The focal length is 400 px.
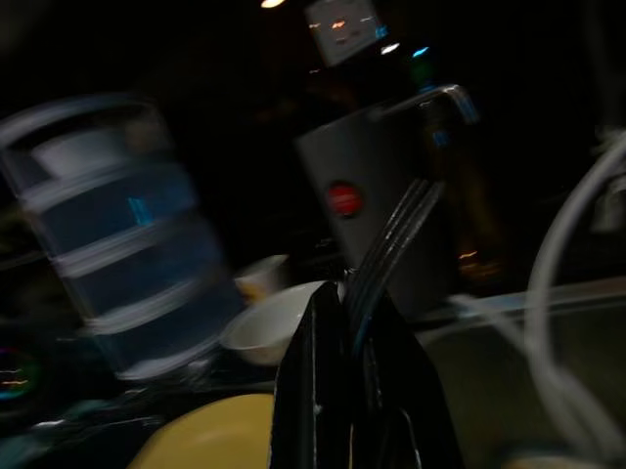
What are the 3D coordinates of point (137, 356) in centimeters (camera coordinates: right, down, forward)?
(-26.8, 20.3, 59.9)

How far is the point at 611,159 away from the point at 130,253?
1.876ft

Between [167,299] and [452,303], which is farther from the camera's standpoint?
[167,299]

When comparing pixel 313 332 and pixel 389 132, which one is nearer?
pixel 313 332

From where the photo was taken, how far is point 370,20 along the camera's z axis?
498 millimetres

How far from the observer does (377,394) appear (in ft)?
0.217

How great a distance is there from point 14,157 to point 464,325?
24.94 inches

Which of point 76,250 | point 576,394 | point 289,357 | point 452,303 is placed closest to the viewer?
point 289,357

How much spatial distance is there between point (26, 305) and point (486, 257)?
0.855 m

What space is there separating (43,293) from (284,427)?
3.043ft

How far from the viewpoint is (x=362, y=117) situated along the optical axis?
1.358ft

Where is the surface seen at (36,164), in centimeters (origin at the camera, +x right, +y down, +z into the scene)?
(-38.9, -8.5, 55.3)

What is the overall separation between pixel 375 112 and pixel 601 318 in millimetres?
304

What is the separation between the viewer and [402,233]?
0.079 m

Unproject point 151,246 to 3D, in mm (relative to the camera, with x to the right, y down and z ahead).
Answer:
(-238, 33, 579)

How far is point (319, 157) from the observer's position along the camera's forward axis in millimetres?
443

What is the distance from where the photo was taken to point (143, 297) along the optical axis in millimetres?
586

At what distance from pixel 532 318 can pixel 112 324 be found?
547 mm

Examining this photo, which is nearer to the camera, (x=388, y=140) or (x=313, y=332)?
(x=313, y=332)

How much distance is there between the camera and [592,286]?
390 mm

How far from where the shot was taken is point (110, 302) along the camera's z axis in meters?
0.582

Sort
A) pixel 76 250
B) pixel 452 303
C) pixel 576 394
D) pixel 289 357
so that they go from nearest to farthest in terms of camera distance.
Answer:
pixel 289 357
pixel 576 394
pixel 452 303
pixel 76 250

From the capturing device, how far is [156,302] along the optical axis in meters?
0.574
